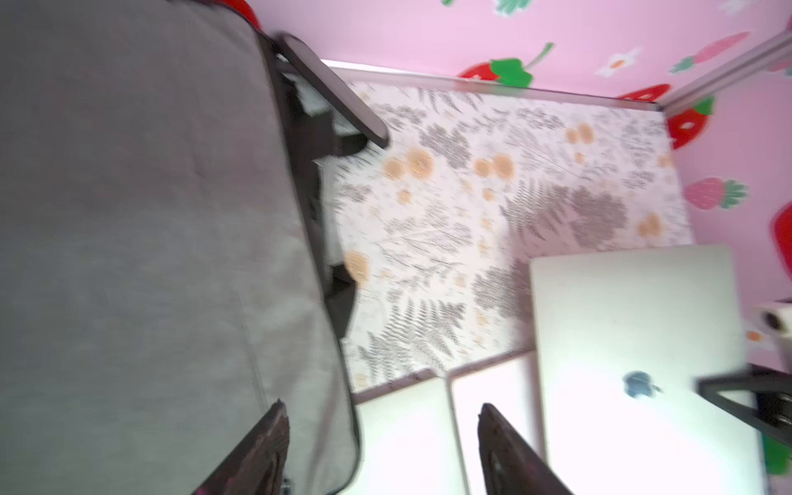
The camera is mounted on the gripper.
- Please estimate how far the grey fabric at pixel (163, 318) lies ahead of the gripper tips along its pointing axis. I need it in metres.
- Around 0.084 m.
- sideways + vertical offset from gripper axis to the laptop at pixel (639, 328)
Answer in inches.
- 11.6 in right and 5.3 in down.
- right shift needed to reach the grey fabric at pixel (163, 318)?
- No.
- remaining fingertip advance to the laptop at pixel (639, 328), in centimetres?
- Around 18.8 cm.
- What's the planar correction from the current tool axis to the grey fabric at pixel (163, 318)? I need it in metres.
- 0.151 m left and 0.033 m down.
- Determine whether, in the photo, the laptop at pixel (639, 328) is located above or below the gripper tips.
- Above.
